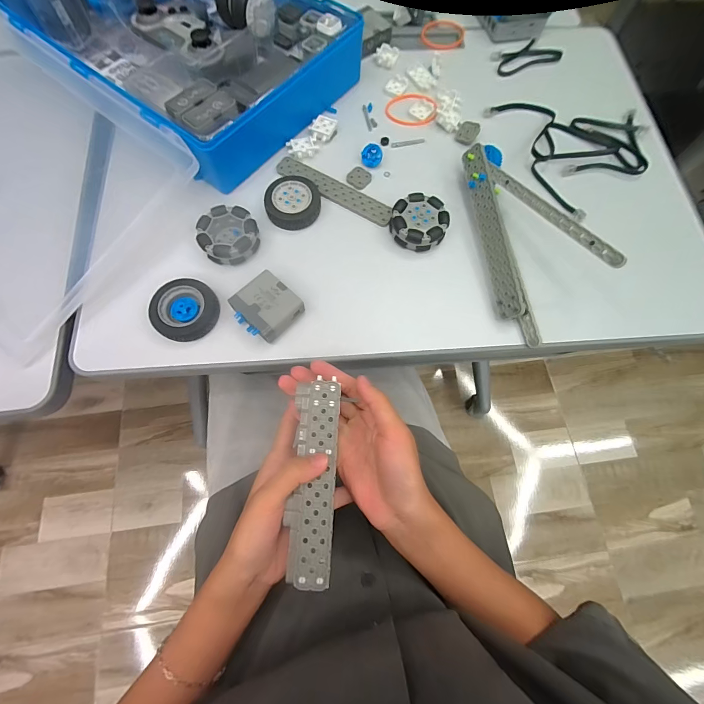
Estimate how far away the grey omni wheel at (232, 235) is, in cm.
36.1
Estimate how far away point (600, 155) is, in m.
0.414
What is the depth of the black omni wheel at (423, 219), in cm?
37.4
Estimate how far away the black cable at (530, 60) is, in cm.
47.3
